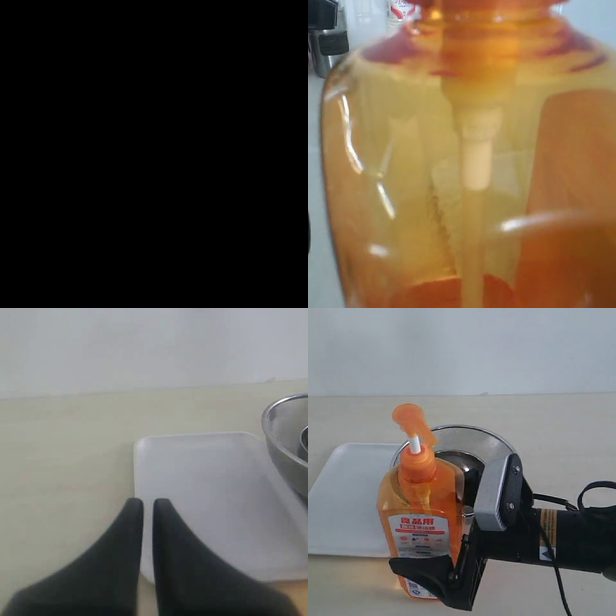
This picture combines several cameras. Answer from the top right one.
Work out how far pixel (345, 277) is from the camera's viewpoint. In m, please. 0.260 m.
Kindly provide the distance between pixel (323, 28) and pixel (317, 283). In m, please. 0.217 m.
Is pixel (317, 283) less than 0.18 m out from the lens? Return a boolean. False
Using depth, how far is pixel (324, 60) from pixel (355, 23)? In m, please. 0.120 m.
